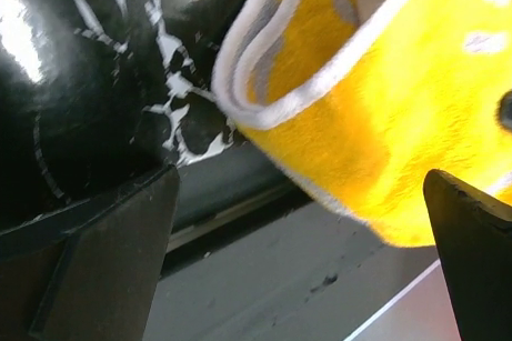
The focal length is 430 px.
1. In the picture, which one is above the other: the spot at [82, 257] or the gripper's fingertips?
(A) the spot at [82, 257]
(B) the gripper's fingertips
B
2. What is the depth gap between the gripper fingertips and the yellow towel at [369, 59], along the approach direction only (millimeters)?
25 mm
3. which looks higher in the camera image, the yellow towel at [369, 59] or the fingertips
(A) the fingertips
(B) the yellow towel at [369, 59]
B
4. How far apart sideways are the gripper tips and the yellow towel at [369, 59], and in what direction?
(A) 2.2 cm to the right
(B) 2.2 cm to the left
A
